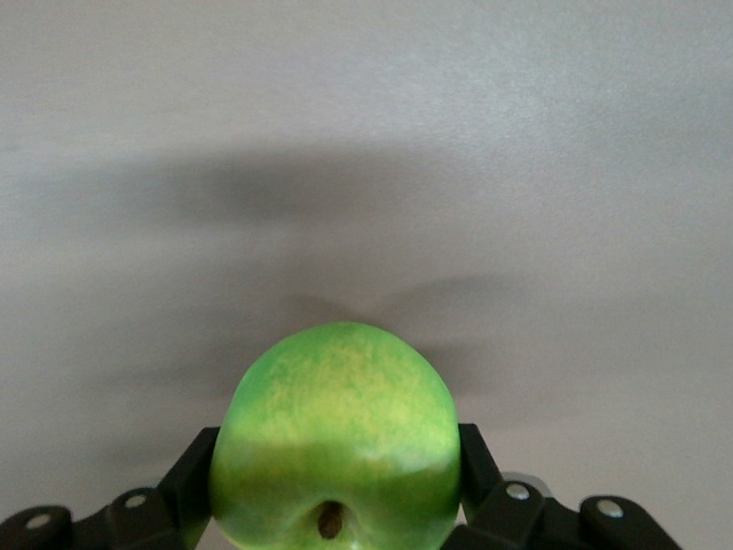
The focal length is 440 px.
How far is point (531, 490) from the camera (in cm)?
10.8
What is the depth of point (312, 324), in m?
0.208
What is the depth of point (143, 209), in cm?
19.3
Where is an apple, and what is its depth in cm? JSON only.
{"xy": [337, 457], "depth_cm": 11.8}
